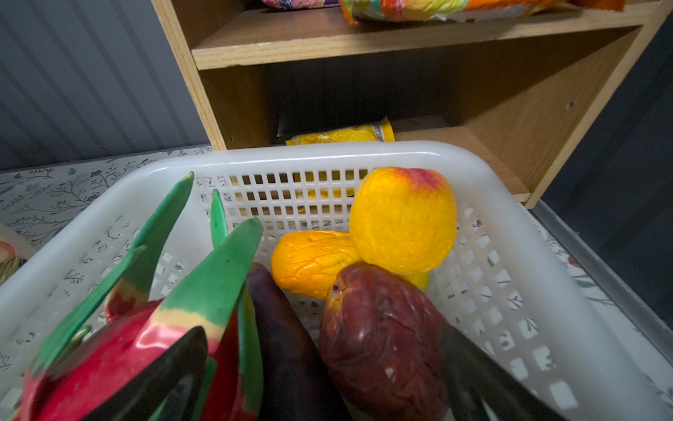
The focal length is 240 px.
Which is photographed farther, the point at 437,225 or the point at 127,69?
the point at 127,69

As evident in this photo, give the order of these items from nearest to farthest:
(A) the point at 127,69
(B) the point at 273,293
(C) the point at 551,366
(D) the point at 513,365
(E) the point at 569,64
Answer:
(C) the point at 551,366 → (D) the point at 513,365 → (B) the point at 273,293 → (E) the point at 569,64 → (A) the point at 127,69

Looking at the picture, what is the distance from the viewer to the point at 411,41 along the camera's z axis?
0.152m

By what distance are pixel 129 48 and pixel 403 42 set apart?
17.22 inches

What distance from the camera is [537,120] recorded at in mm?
234

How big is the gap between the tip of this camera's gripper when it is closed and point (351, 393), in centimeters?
4.1

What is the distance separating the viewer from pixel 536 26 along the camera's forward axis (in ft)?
0.491

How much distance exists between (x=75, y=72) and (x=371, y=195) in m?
0.539

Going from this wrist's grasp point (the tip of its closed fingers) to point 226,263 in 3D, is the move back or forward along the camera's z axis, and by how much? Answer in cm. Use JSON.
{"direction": "forward", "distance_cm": 3.5}

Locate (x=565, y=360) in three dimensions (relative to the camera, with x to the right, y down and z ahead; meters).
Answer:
(0.085, 0.051, 0.083)

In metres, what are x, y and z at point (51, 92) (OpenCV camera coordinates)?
(-0.468, -0.181, 0.403)

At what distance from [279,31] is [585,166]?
32.4 cm

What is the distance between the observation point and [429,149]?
166mm

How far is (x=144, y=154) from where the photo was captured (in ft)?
1.430

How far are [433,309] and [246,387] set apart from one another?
0.099 meters

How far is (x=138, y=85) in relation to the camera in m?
0.404

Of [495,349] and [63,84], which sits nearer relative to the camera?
[495,349]

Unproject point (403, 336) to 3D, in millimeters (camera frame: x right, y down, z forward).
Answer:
(38, 59, 113)

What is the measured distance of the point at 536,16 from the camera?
5.91 inches

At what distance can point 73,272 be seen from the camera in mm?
140

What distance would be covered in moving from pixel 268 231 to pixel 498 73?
31.5 cm

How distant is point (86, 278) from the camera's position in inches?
5.68

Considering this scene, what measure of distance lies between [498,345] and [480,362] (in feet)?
0.191

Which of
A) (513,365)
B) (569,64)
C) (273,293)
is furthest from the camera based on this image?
(569,64)

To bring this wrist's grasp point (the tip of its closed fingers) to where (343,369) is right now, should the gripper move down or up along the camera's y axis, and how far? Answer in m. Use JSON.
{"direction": "down", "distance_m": 0.024}

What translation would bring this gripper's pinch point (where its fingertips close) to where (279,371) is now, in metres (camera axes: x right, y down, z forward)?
(-0.023, 0.032, 0.030)

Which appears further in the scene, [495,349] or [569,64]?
[569,64]
